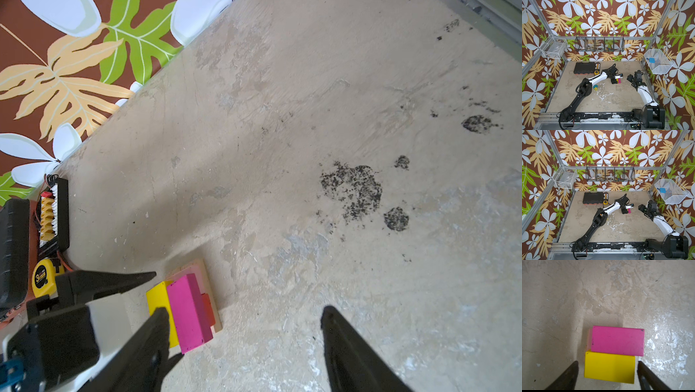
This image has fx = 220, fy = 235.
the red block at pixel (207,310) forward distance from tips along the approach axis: 94 mm
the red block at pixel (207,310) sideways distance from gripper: Left 34 mm
